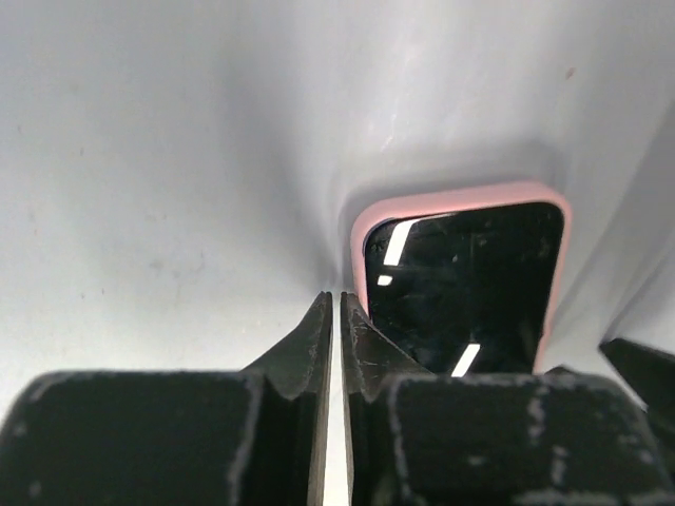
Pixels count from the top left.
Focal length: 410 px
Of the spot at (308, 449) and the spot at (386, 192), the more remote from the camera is the spot at (386, 192).
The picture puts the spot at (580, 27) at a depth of 12.4 centimeters.
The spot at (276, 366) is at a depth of 8.5 centimeters.
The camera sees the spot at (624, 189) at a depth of 15.3 centimeters.
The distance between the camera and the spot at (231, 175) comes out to 13.0 centimeters.
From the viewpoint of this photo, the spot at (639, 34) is 12.7 centimeters away.
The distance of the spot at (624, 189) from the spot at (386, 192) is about 9.1 centimeters.
